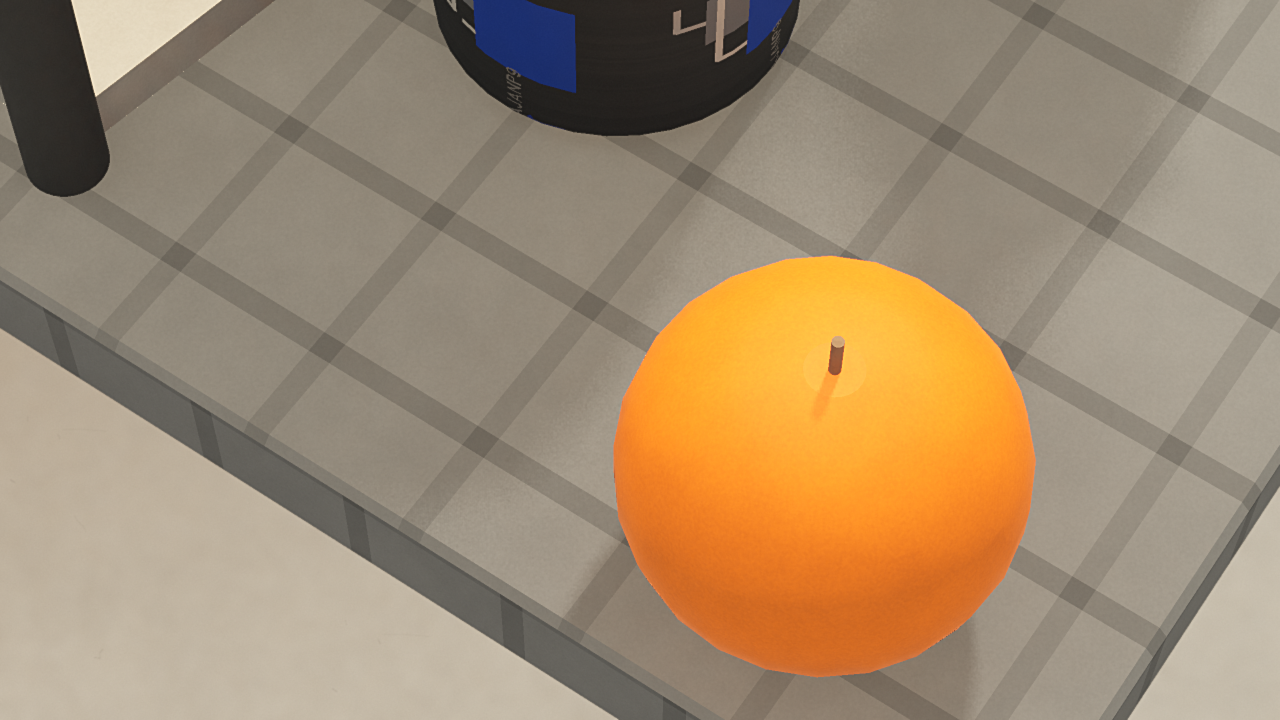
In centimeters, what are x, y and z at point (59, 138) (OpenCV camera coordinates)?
(-12.4, -4.7, 66.5)

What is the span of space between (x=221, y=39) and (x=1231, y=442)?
24.1 centimetres

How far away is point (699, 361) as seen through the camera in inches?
23.04

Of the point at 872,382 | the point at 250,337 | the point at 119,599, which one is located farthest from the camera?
the point at 119,599

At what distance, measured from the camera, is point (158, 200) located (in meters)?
0.684

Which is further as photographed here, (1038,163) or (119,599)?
(119,599)

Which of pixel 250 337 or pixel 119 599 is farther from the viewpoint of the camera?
pixel 119 599

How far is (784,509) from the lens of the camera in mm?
571

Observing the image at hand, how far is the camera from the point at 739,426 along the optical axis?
1.887ft

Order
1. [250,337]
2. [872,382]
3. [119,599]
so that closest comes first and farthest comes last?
[872,382] → [250,337] → [119,599]

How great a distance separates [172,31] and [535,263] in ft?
0.317

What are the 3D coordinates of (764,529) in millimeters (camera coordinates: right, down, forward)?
(23, 31, 573)

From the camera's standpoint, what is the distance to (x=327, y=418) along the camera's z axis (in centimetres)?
65.7

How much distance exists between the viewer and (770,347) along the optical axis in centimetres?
58.1

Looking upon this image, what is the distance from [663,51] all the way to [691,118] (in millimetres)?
29

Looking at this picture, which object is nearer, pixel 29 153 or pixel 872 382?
pixel 872 382

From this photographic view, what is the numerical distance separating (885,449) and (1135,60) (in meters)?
0.171

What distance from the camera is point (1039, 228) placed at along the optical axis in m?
0.682

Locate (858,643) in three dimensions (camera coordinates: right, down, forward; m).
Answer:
(0.041, 0.053, 0.585)

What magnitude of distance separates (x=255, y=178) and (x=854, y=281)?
0.521 feet

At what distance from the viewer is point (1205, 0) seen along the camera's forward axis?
0.713 metres

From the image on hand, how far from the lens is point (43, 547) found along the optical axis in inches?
65.46

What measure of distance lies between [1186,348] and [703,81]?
118 mm
